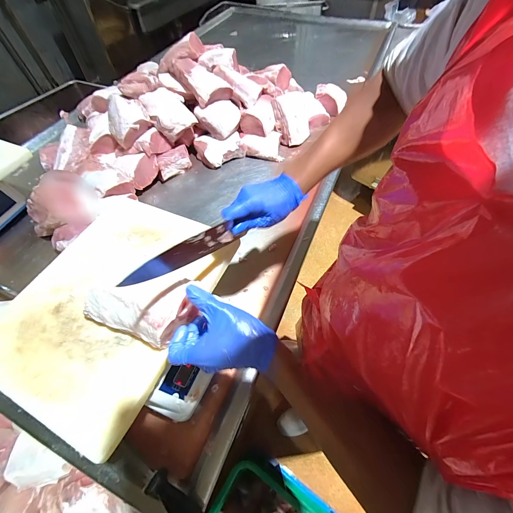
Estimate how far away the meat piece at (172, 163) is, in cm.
84.1
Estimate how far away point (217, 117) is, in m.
0.834
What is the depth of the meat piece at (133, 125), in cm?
77.8
